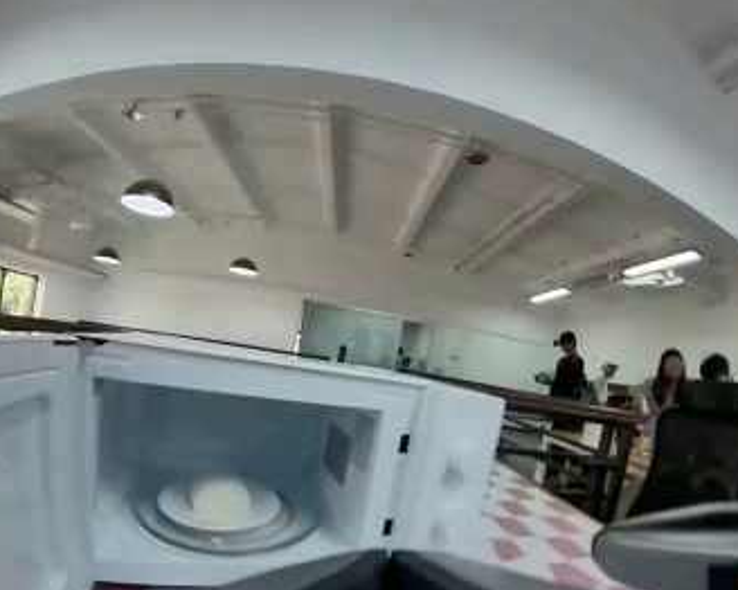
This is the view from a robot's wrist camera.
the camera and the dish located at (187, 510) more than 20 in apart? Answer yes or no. no
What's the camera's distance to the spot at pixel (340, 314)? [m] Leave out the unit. 5.419
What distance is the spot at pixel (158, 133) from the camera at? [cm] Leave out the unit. 366.7
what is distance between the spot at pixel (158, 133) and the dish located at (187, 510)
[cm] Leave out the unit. 459.5
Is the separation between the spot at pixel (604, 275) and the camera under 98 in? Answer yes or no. no
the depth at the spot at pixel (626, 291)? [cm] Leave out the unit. 497.8
